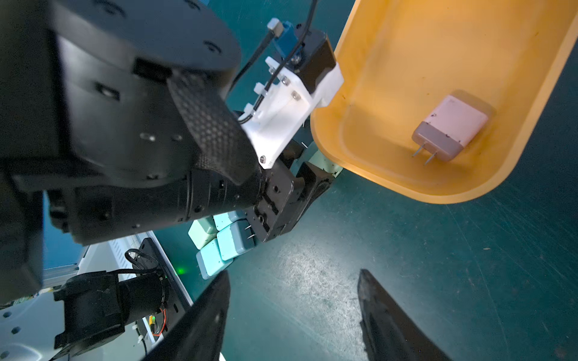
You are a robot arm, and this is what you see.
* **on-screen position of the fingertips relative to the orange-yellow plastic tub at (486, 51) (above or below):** below
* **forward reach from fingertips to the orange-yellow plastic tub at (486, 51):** 17 cm
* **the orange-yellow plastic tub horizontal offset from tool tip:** 20 cm right
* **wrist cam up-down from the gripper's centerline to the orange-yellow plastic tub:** 10 cm up
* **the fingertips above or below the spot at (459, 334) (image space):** above
